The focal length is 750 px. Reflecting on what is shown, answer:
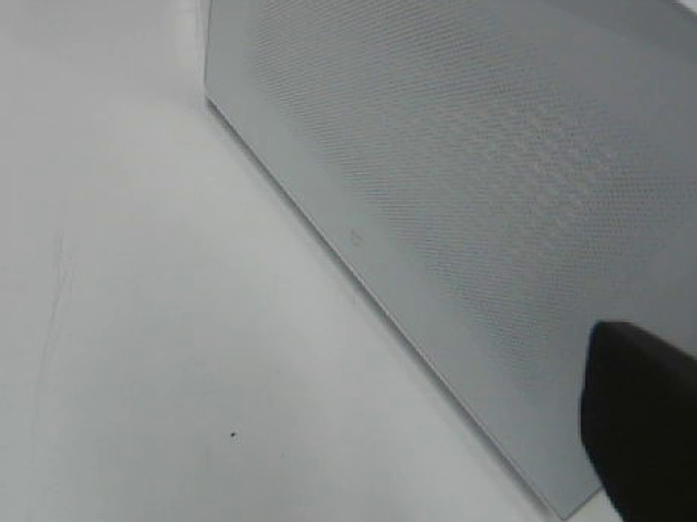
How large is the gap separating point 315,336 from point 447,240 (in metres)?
0.095

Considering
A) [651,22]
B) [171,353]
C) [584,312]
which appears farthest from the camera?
[171,353]

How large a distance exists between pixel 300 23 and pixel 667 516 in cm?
29.6

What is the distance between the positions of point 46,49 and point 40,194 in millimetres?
134

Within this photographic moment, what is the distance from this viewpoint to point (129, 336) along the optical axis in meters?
0.372

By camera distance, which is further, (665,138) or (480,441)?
(480,441)

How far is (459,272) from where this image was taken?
1.099ft

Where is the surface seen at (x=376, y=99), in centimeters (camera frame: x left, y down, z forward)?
(-1.3, -7.1, 33.2)

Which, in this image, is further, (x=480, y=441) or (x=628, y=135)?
(x=480, y=441)

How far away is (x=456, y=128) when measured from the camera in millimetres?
299

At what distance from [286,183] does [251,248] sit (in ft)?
0.149

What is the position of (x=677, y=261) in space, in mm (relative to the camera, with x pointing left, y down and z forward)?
(-101, 0, 244)

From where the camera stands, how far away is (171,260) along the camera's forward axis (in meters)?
0.403

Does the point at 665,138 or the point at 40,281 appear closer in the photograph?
the point at 665,138

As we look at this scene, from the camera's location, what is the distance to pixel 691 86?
21.6cm

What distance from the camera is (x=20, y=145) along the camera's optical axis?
1.431 feet

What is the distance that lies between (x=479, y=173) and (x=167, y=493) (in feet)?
0.621

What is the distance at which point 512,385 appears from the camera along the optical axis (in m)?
0.335

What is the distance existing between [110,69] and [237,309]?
20.8 cm

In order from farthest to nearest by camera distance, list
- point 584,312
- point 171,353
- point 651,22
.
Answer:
1. point 171,353
2. point 584,312
3. point 651,22

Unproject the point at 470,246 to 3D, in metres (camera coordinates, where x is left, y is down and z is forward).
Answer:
(-0.051, -0.006, 0.322)

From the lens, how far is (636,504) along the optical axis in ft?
0.374

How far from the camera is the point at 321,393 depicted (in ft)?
1.215
